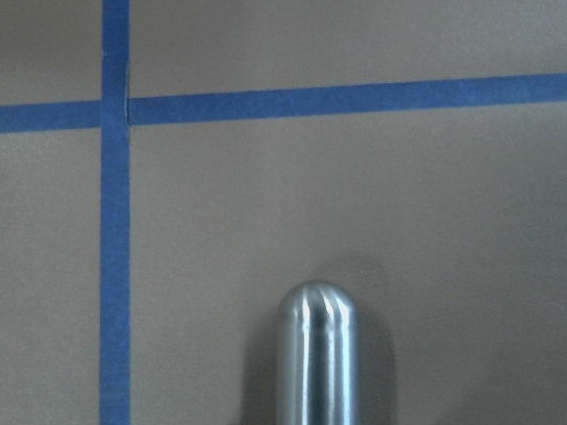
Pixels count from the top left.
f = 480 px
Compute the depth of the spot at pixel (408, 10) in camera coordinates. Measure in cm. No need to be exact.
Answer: Approx. 16 centimeters
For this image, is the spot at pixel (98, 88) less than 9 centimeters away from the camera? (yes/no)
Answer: No
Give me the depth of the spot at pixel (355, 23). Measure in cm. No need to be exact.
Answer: Approx. 17 centimeters
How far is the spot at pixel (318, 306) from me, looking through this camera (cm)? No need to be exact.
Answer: Approx. 14 centimeters
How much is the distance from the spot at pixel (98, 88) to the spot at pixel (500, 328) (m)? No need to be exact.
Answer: Approx. 0.15 meters
